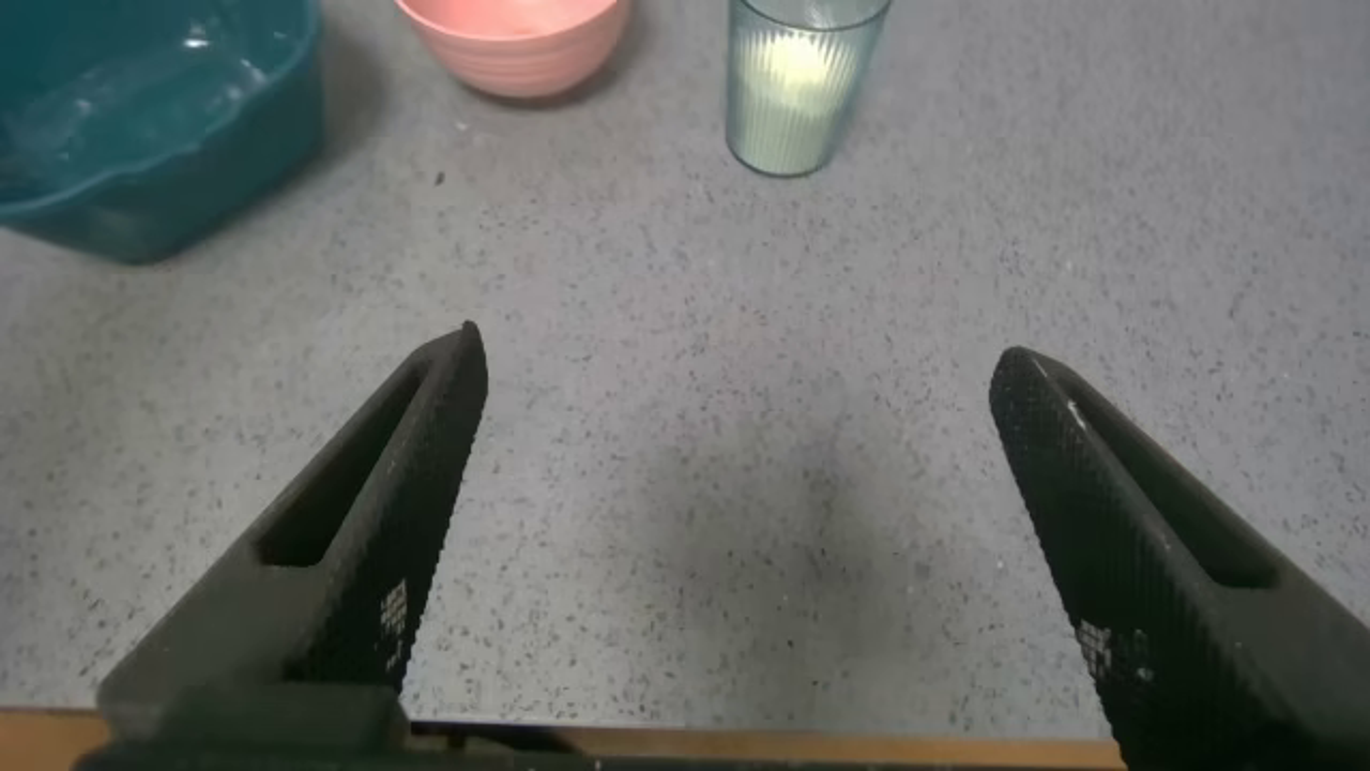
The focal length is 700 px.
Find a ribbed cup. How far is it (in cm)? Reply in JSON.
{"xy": [801, 41], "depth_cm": 33.8}
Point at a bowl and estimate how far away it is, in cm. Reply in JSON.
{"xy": [521, 50], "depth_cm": 38.3}
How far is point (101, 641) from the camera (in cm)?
30.4
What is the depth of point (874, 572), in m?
0.324
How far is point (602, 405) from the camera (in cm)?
35.9
